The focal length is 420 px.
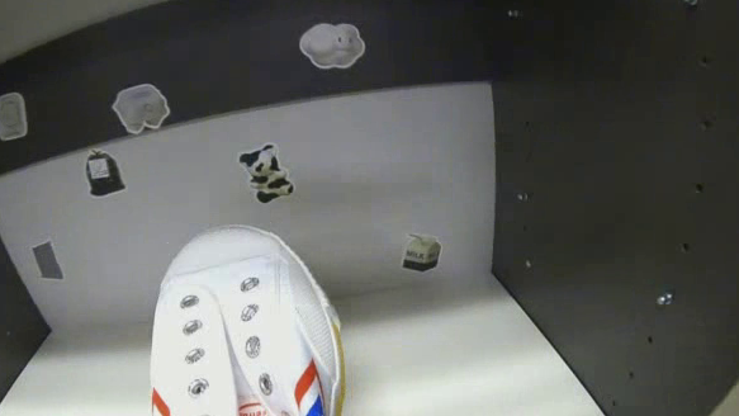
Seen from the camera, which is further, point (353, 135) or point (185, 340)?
point (353, 135)

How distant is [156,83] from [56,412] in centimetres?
34.1

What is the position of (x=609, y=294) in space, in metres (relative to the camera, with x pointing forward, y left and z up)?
(0.220, -0.156, -0.057)

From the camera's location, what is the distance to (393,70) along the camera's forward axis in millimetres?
325

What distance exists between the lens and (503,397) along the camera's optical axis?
0.251m

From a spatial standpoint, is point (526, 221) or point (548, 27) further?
point (526, 221)

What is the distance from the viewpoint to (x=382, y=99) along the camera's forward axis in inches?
13.14

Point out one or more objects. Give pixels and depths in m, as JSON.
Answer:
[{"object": "white shoe", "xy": [241, 348], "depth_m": 0.139}]

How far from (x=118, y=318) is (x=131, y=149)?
0.713 feet

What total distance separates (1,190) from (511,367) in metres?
0.501

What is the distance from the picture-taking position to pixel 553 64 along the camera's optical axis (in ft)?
0.783

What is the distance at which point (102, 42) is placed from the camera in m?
0.257

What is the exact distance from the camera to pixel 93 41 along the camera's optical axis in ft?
0.832

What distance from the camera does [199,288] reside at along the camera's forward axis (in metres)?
0.156

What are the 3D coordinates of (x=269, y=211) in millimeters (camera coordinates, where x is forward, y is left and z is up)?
(352, 89, -3)

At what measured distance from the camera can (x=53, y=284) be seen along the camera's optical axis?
32.4 cm

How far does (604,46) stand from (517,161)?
0.160 metres

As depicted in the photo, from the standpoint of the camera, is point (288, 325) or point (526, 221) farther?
point (526, 221)
